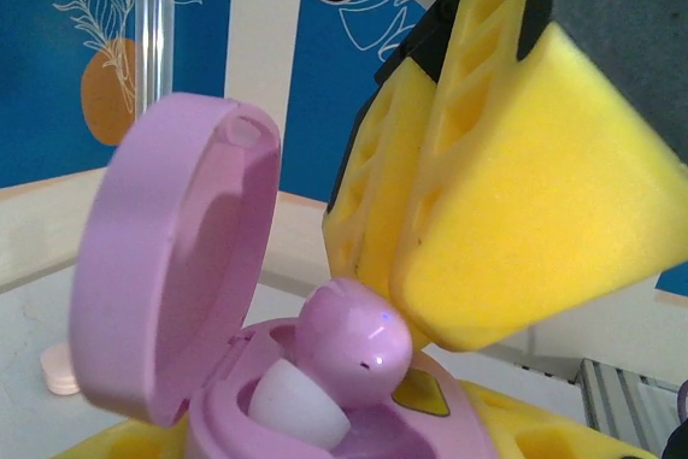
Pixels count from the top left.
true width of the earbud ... 15 mm
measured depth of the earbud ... 65 mm
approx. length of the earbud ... 22 mm
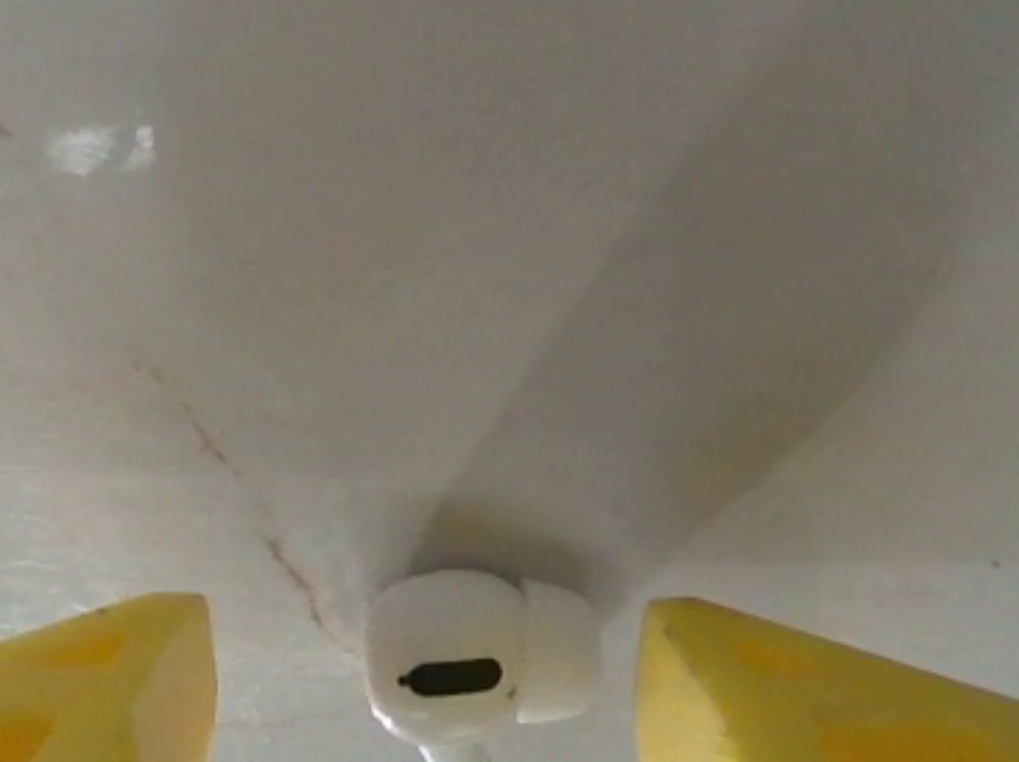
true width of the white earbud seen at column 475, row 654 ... 21 mm
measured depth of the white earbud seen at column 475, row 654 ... 98 mm
